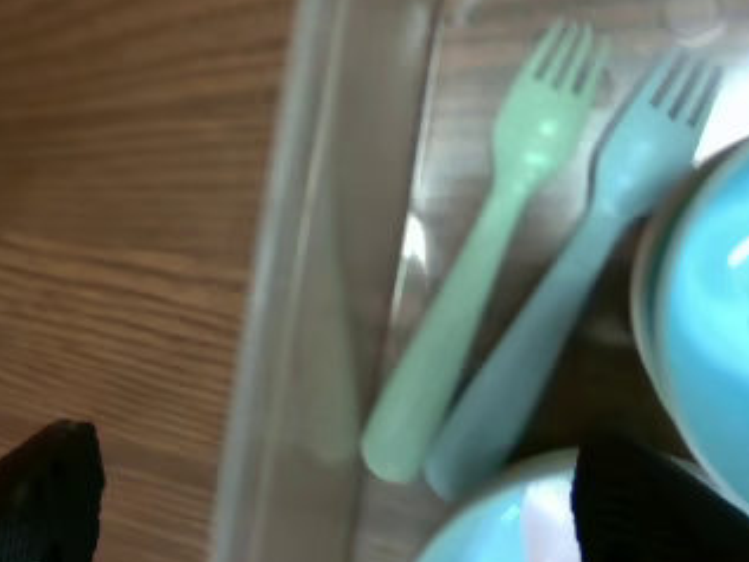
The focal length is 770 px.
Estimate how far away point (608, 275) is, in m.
0.242
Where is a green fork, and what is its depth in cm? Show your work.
Location: (549, 102)
Endpoints: (389, 481), (581, 27)
Apparent size = √((581 − 389)² + (481 − 27)²) = 493 px
Real size ≈ 16.3 cm
Depth = focal length × real size ÷ apparent size = 770 × 16.3 ÷ 493 = 25.5 cm
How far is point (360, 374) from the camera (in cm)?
25.3
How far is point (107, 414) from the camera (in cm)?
29.3
